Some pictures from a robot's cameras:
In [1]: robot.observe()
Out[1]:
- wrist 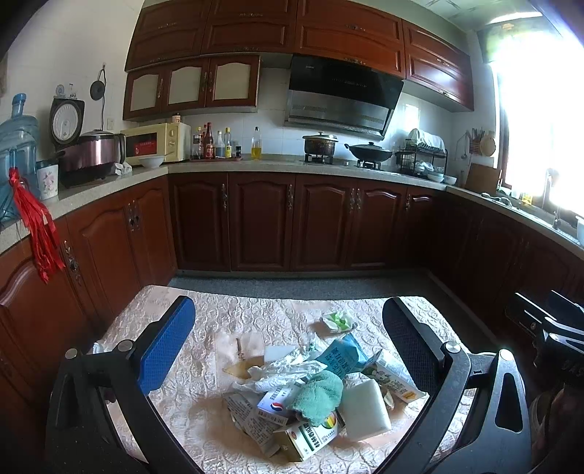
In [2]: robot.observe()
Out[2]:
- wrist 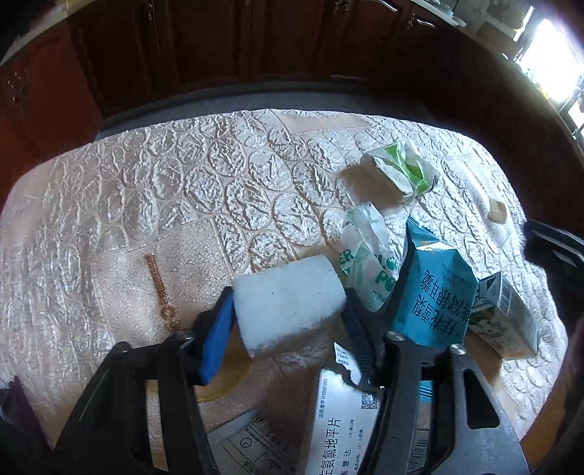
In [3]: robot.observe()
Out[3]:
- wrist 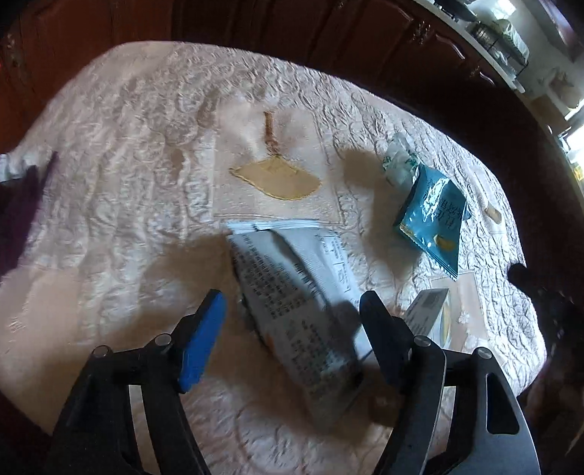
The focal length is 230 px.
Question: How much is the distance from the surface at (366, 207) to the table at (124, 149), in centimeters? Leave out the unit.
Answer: 22.2

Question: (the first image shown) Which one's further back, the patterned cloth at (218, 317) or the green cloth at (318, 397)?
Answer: patterned cloth

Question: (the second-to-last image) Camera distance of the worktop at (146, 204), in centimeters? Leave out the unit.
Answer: 14.8

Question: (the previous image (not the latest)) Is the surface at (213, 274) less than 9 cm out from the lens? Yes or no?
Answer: no

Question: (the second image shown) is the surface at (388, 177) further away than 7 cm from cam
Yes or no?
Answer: yes

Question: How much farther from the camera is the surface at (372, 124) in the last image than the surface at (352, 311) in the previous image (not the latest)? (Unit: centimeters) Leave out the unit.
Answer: 16.3

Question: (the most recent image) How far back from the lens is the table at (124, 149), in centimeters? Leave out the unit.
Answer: 15.2

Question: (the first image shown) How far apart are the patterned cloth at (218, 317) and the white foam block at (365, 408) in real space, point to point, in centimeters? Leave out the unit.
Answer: 37.0

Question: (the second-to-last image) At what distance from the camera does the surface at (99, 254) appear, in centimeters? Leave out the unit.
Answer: 12.7

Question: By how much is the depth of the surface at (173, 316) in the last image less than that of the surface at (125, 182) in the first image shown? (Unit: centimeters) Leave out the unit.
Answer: 63.2

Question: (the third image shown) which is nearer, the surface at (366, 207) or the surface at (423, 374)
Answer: surface at (423, 374)

